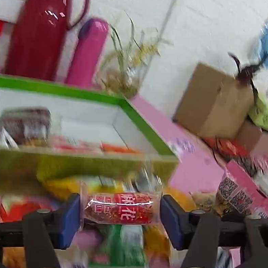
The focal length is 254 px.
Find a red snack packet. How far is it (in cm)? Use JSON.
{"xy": [122, 209], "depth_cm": 13.6}
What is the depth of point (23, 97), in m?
0.416
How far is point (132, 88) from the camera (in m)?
0.687
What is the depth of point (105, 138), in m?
0.473
